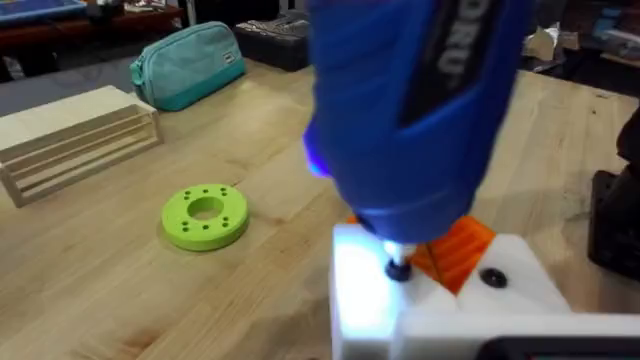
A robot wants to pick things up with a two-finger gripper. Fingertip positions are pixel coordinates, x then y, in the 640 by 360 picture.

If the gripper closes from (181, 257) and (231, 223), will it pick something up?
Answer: No

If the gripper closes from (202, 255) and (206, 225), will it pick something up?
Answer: Yes

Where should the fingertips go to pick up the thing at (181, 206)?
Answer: [[191, 264], [206, 217]]

